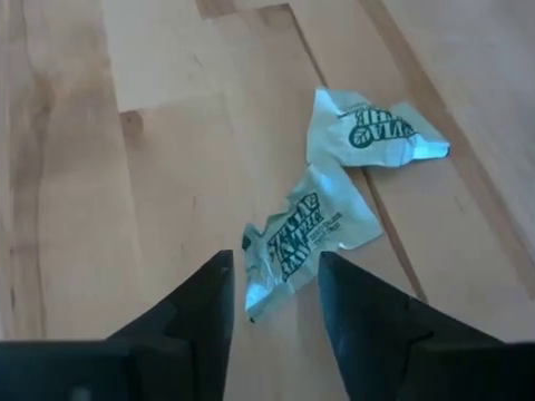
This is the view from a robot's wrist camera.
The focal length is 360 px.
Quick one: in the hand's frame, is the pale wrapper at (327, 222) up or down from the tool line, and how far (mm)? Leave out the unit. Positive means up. 7
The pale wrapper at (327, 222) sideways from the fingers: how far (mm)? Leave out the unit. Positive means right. 18
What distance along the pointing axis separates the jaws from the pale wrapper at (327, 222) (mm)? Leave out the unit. 18
